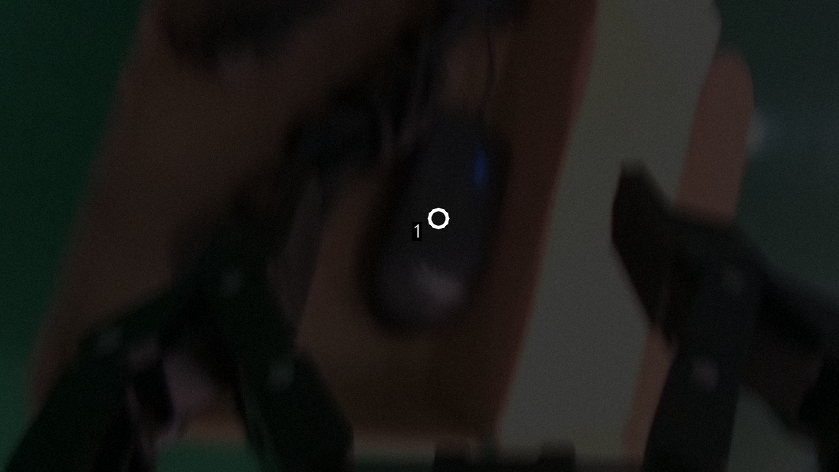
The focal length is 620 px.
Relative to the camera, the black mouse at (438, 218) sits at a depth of 29 cm.
